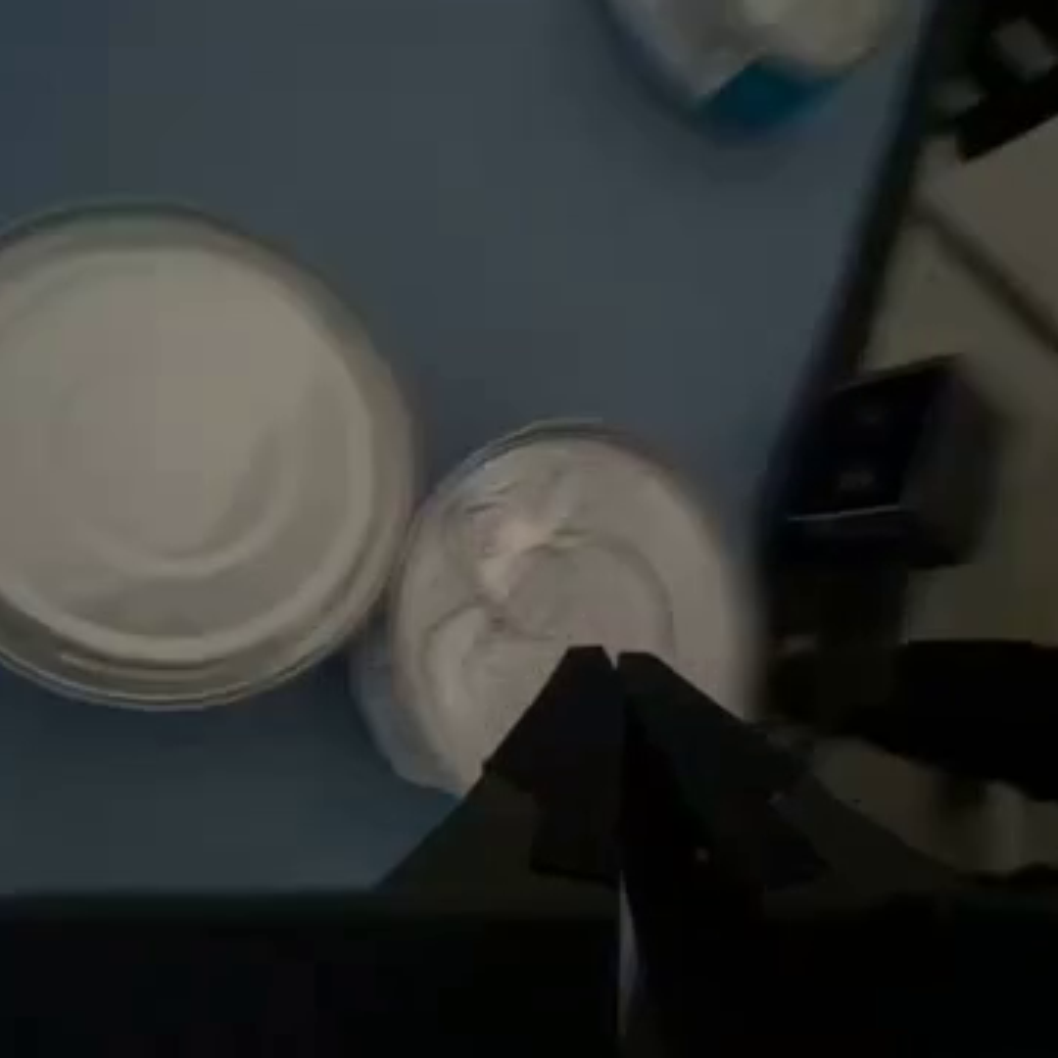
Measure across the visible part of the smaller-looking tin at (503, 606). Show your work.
True span ≈ 8.3 cm
Edges: (356, 654), (720, 537)
Apparent span = √((720 - 356)² + (654 - 537)²) = 382 px
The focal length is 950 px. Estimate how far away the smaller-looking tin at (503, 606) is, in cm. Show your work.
Distance = focal length × true span / apparent span = 950 × 8.3 / 382 = 20.6 cm
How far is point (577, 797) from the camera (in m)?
0.071
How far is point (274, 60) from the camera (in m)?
0.215
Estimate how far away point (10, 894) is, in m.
0.168
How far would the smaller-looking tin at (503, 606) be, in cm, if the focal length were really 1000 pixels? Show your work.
Distance = focal length × true span / apparent span = 1000 × 8.3 / 382 = 21.7 cm
